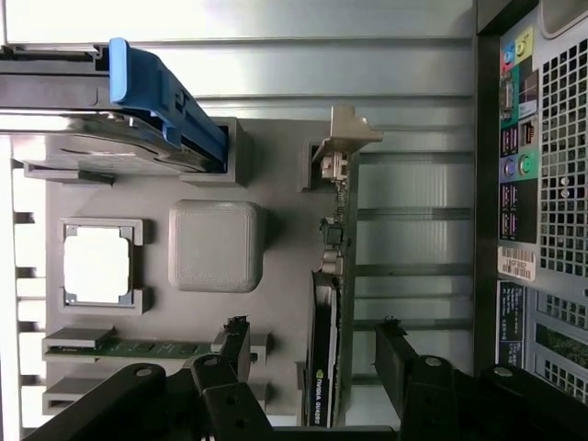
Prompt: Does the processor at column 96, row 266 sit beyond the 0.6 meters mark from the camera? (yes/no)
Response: No.

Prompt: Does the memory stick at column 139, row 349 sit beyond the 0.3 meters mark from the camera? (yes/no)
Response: No.

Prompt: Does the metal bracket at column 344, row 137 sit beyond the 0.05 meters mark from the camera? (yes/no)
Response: Yes.

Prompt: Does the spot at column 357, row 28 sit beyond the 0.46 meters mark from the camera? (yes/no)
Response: No.

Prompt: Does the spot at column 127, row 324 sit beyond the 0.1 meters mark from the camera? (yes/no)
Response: Yes.

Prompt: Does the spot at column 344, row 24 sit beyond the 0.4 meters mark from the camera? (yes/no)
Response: No.

